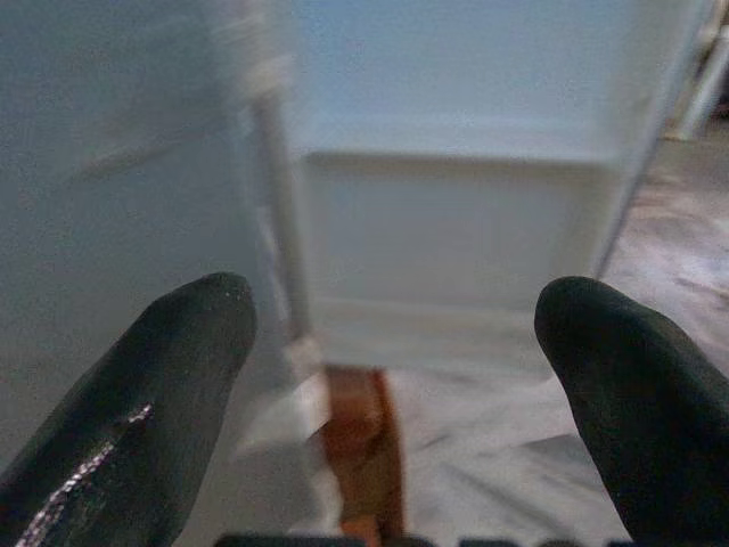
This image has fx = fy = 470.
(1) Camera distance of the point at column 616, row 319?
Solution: 7.8 centimeters
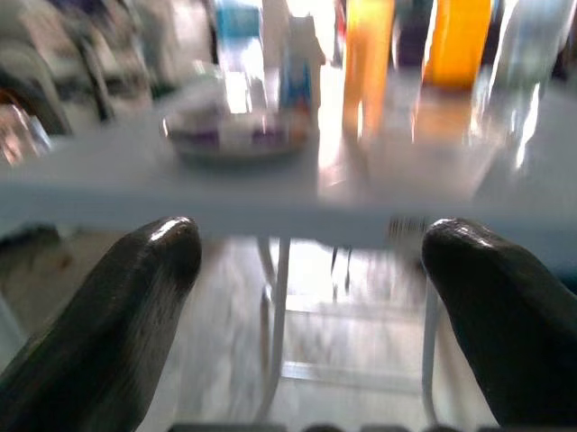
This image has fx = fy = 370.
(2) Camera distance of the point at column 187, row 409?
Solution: 91.2 centimeters
